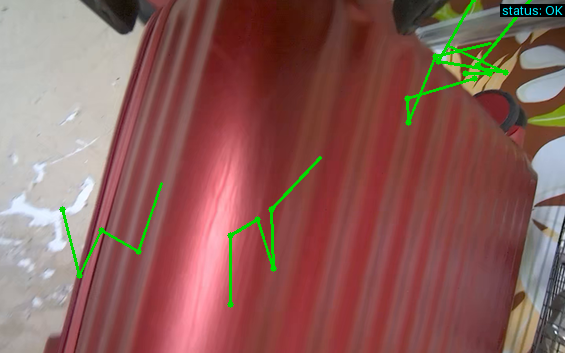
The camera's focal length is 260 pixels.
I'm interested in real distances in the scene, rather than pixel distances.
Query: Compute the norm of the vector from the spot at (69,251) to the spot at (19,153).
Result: Roughly 9.8 cm
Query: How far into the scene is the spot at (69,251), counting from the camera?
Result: Roughly 25.3 cm
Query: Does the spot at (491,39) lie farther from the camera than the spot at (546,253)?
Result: Yes
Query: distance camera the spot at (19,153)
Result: Roughly 21.8 cm
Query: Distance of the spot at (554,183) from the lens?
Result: Roughly 41.8 cm
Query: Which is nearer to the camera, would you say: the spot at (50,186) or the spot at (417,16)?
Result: The spot at (417,16)
